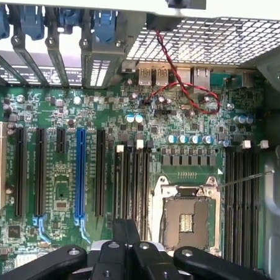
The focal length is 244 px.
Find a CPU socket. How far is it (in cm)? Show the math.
Pixel: (187, 214)
Endpoints: (150, 215), (220, 216)
Size in pixels = sqrt((220 - 150)^2 + (216 - 215)^2) = 70 px
Physical size: about 8.0 cm
Distance from the camera = focal length * physical size / size in pixels = 244 * 8.0 / 70 = 27.9 cm
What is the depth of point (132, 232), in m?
0.12
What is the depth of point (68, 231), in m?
0.25
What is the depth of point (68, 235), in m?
0.25
